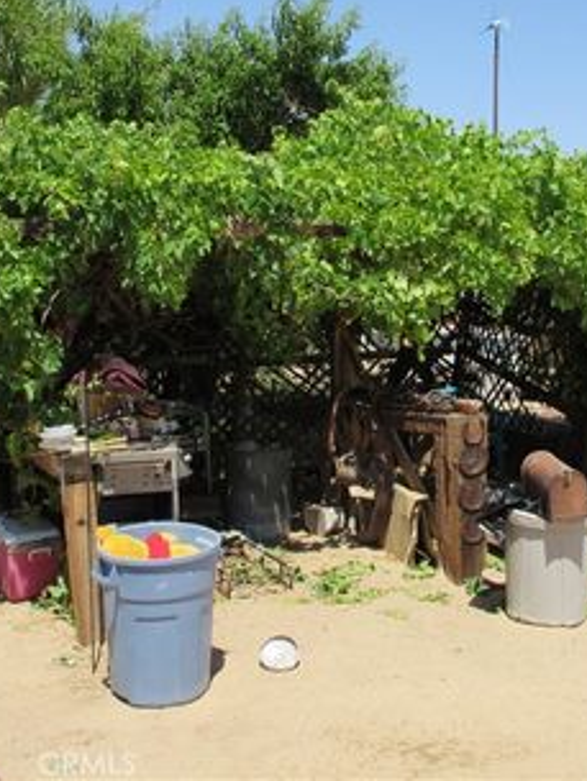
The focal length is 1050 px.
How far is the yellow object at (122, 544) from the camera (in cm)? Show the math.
Endpoints: (97, 541), (147, 550)
Physical size: about 25.8 cm
Size in pixels = sqrt((147 - 97)^2 + (550 - 541)^2) = 51 px
Distance from the camera = focal length * physical size / size in pixels = 1050 * 25.8 / 51 = 531.2 cm
